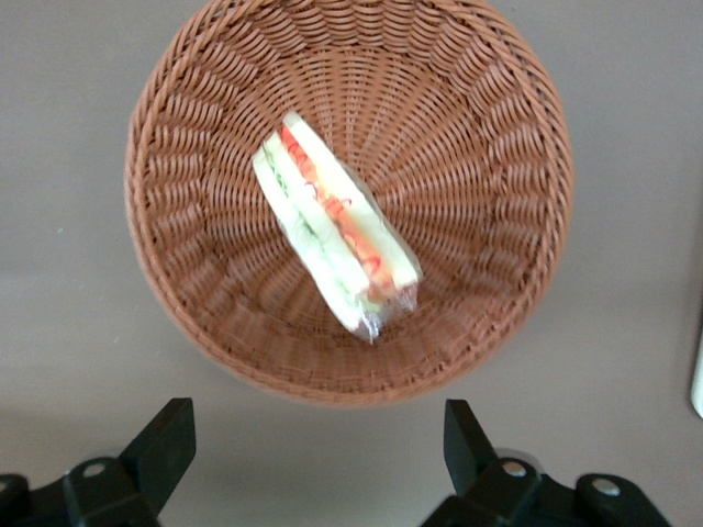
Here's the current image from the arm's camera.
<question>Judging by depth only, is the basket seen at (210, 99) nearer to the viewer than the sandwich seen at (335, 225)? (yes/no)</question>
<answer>No.</answer>
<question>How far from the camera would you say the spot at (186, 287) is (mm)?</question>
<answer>305 mm.</answer>
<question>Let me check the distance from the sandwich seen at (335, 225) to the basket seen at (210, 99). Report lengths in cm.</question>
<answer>13.4 cm.</answer>
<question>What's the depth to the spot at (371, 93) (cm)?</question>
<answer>29.8 cm.</answer>
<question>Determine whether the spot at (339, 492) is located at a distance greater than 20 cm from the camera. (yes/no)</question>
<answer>Yes.</answer>
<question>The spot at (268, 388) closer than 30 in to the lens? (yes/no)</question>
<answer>Yes.</answer>
